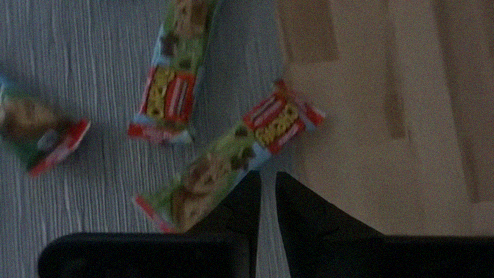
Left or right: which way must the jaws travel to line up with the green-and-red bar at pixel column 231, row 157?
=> left
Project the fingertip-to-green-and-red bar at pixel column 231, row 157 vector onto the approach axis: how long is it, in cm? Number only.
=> 4.3
